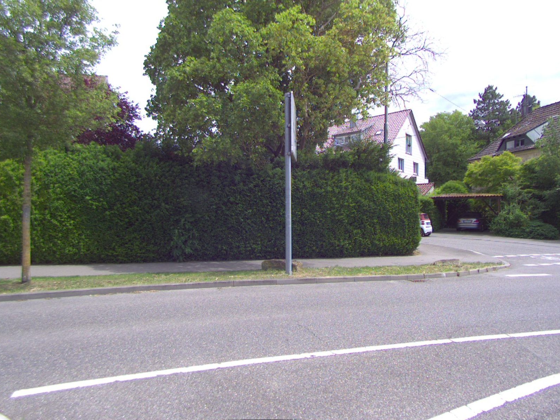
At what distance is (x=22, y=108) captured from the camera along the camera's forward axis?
656 centimetres

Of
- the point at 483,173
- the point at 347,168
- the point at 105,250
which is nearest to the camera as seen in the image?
the point at 105,250

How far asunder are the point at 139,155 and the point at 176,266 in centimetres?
394

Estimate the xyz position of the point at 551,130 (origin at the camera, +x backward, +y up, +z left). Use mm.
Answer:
(-29468, 6335, -22401)

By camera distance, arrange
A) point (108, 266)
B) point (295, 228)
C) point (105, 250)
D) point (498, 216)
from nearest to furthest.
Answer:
point (108, 266)
point (105, 250)
point (295, 228)
point (498, 216)

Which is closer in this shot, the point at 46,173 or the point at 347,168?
the point at 46,173

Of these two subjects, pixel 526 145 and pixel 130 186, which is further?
pixel 526 145

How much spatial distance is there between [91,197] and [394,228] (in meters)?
10.9

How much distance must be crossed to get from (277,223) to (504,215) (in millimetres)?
18725

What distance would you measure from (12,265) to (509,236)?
25.4 m

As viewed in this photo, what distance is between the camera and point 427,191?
1233 inches

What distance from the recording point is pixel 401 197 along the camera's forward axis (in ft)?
45.4

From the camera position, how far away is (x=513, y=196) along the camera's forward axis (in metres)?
24.3

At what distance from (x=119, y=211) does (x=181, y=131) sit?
14.0 ft

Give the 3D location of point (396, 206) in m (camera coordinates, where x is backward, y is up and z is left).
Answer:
(-13.74, 0.14, -4.58)

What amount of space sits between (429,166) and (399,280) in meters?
48.3

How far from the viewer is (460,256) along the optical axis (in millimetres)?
13116

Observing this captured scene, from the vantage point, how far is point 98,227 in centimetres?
1089

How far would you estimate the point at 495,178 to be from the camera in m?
26.5

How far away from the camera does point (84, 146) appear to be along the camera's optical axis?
11612 mm

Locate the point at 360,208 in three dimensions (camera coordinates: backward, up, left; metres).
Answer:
(-13.26, 0.06, -3.05)

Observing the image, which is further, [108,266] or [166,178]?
[166,178]

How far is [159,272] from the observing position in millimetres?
8849
